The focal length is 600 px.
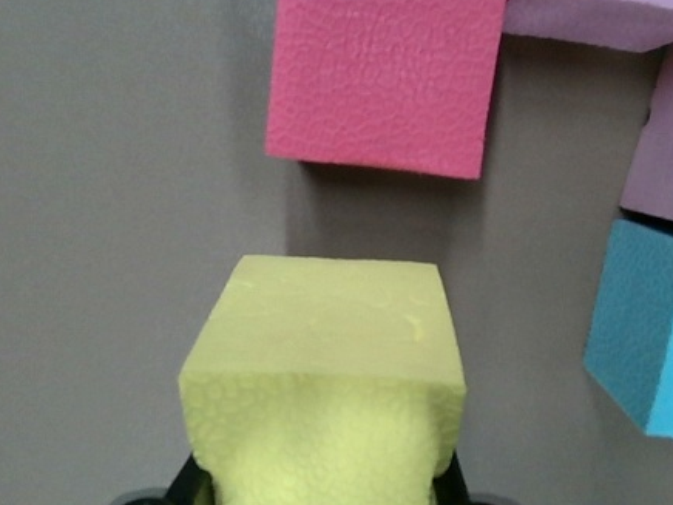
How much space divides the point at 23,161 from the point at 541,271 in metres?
0.199

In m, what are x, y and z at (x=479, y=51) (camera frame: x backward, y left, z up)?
(-0.156, -0.038, 0.053)

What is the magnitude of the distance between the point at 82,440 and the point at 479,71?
21.2cm

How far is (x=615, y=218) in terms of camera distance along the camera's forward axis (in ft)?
0.718

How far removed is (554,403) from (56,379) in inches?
7.92

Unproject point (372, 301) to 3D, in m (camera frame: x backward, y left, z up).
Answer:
(-0.160, -0.010, -0.013)

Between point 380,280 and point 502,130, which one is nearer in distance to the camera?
point 380,280

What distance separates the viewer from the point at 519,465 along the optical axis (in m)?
0.242

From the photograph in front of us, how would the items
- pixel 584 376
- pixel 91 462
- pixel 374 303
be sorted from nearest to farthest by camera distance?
pixel 374 303
pixel 584 376
pixel 91 462

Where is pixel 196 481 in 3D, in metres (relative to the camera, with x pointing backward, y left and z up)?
(-0.133, 0.031, -0.050)

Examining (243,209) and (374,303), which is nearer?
(374,303)

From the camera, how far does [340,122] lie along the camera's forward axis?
0.161 metres

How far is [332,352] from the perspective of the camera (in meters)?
0.135

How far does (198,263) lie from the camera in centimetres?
23.2

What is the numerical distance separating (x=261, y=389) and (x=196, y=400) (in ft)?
0.048

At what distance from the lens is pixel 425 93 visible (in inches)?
6.23

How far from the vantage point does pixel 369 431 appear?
132mm

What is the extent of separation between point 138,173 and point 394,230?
0.098 metres

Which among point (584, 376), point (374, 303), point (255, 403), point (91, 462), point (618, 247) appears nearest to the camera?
point (255, 403)

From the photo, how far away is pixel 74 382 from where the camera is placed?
0.246m

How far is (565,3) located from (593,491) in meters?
0.191

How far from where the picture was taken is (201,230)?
22.9 centimetres

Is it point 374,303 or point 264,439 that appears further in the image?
point 374,303
